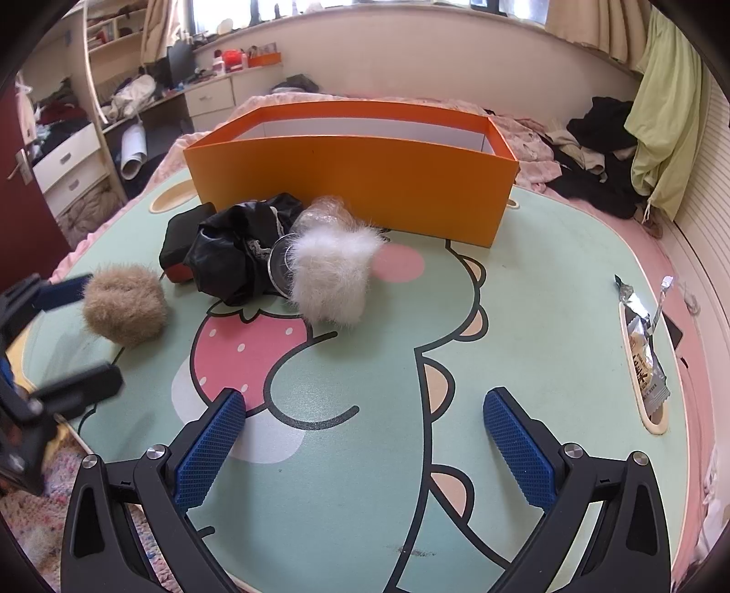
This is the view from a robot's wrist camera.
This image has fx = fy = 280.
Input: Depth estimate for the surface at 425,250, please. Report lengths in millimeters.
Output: Approximately 177 mm.
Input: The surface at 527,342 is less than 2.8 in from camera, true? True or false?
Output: False.
